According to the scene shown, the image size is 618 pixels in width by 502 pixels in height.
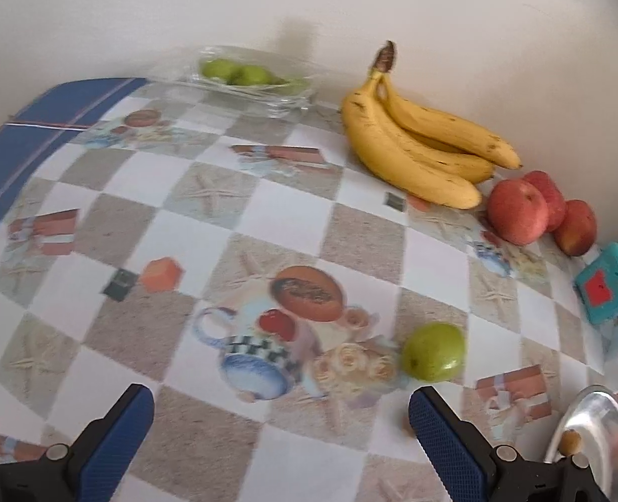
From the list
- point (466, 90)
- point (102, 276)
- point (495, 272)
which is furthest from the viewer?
point (466, 90)

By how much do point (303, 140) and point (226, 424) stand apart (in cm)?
28.2

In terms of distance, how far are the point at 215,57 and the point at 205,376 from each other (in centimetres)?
39.5

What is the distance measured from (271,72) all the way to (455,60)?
232mm

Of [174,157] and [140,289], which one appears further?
[174,157]

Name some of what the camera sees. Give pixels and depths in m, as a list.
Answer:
- green fruit (432, 351): 0.169 m

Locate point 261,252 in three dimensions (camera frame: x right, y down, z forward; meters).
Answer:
(-0.035, 0.001, 0.224)

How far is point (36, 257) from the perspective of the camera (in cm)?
18.4

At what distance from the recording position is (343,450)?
0.504ft

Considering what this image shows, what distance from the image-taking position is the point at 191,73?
0.340 meters

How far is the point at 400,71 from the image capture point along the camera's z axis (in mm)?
333

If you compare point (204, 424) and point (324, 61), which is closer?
point (204, 424)

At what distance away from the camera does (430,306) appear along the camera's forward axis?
224 millimetres

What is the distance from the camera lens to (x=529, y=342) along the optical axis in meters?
0.224

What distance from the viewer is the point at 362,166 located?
310mm

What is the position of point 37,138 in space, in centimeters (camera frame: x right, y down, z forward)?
(-36.2, -17.6, 27.9)

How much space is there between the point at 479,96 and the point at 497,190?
0.464ft

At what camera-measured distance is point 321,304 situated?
209 mm
